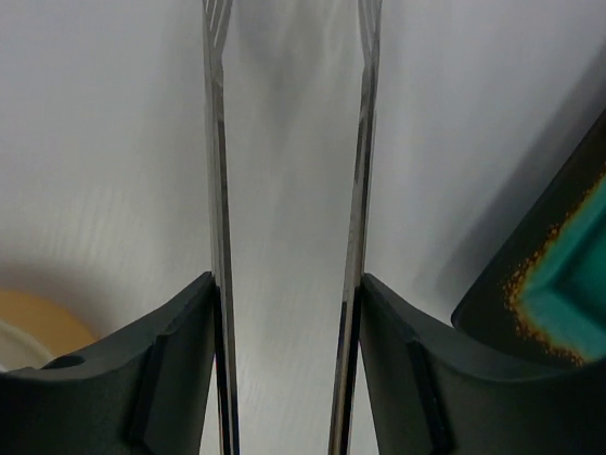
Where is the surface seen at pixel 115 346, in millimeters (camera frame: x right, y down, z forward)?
(-38, 24, 84)

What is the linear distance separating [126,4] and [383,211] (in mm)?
150

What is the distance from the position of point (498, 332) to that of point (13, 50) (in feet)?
0.827

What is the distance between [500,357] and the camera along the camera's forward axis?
3.08 inches

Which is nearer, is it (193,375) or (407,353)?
(407,353)

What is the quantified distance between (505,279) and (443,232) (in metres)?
0.035

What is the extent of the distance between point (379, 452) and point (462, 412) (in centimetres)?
6.6

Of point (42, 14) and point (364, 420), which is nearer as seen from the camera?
point (42, 14)

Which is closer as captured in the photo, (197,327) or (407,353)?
(407,353)

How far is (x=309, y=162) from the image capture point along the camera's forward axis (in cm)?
20.1

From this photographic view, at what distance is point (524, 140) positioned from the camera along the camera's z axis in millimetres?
210

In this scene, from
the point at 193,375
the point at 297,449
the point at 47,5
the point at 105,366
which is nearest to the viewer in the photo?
the point at 105,366

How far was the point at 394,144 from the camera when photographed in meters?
0.204

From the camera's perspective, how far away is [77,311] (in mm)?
197

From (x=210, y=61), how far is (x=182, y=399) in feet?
0.483

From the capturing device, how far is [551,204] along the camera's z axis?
19.0cm

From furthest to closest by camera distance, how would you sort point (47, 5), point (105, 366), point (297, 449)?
point (297, 449), point (47, 5), point (105, 366)

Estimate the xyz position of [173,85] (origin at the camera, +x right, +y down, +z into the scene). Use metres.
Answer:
(-0.058, -0.064, 0.190)

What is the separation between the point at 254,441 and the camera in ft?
0.707

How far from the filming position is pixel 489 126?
0.207m

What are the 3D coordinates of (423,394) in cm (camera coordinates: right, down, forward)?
(2.2, 3.0, 7.7)

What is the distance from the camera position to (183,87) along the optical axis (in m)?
0.190

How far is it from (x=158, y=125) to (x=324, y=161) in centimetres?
7.8
